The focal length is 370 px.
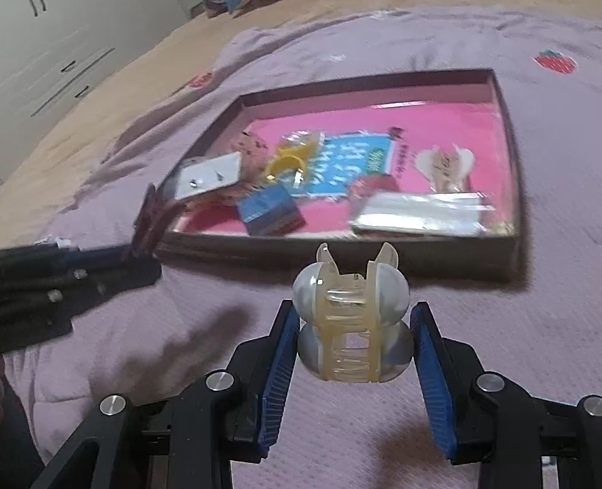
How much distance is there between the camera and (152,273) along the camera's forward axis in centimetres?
19.3

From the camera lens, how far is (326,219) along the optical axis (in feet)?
0.916

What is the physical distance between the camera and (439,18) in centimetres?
50.2

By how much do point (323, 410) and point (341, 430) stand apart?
16 millimetres

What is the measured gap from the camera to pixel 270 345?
96 mm

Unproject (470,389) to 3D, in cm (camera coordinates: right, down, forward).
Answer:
(3.7, 3.4, 7.1)

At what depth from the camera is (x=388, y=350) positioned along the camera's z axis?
0.106 metres

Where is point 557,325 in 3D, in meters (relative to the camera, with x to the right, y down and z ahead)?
(0.139, 0.048, 0.162)

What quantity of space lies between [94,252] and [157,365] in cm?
9.8

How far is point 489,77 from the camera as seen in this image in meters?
0.300

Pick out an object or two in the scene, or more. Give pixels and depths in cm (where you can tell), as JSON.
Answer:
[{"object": "blue card", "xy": [352, 171]}, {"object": "pink floor", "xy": [479, 128], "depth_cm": 29.3}, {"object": "small blue box", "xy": [272, 212], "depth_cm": 27.3}, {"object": "yellow clip", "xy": [287, 162], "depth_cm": 32.4}, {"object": "white earring card", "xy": [206, 179], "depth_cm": 31.3}]

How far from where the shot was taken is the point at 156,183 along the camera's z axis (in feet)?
1.384

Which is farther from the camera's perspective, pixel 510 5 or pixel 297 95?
pixel 510 5

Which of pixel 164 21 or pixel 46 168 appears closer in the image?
pixel 46 168

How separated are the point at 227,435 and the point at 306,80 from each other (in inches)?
18.68

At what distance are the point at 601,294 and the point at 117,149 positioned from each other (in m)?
0.608

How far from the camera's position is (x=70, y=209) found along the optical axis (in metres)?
0.492
